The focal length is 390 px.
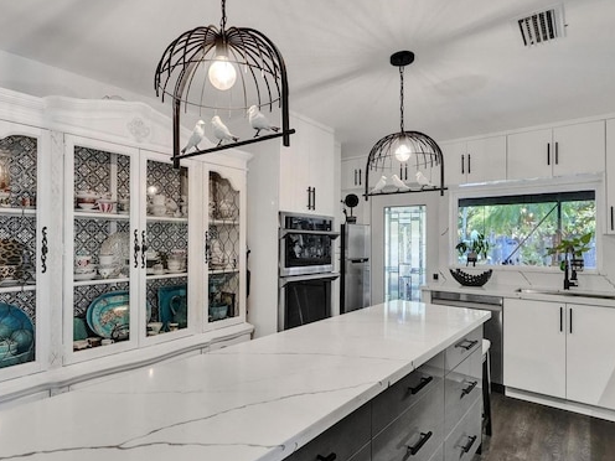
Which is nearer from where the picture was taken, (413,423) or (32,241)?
(413,423)

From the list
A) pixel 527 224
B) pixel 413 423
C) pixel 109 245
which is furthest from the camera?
pixel 527 224

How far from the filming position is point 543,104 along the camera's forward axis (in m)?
3.04

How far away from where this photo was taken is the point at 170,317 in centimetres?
250

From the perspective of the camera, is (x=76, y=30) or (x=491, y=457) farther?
(x=491, y=457)

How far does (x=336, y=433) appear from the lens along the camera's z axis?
103 centimetres

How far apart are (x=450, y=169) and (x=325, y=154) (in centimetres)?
132

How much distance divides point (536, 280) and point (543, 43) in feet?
8.05

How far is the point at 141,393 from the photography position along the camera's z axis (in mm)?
1048

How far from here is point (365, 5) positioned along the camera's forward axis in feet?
5.73

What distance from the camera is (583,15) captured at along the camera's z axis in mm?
1886

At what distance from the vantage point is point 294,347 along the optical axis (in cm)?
153

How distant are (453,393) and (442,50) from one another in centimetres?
174

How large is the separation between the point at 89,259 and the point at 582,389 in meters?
3.62

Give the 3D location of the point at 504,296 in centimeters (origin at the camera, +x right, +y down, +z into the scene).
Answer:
(165, 57, 342)

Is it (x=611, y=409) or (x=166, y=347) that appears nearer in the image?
(x=166, y=347)

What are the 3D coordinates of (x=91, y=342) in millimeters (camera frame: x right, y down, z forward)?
(-1209, 627, 2087)

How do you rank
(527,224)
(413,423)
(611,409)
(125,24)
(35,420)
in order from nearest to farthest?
(35,420) → (413,423) → (125,24) → (611,409) → (527,224)

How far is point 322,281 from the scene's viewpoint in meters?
3.38

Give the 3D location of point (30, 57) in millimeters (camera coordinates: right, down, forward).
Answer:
(-1591, -991, 2165)

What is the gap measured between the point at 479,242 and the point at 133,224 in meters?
3.34

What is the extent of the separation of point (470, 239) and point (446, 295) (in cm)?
82

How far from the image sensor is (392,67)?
236cm
